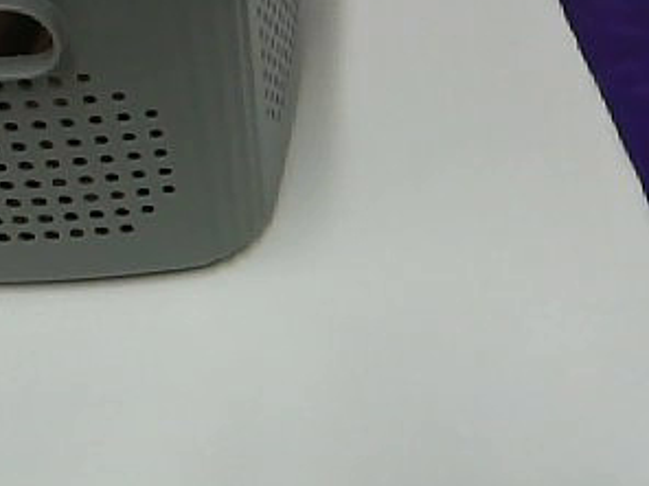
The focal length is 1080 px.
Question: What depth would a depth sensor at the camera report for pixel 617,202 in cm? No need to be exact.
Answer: 49

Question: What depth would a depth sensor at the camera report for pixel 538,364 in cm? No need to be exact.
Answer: 43

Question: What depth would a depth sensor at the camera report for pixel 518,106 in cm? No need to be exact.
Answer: 54

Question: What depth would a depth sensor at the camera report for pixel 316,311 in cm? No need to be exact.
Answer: 46

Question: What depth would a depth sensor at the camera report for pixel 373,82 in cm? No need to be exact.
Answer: 56

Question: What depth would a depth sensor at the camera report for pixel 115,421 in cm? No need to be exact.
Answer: 42

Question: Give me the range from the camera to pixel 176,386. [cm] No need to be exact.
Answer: 43

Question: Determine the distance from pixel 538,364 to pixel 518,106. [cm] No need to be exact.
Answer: 16

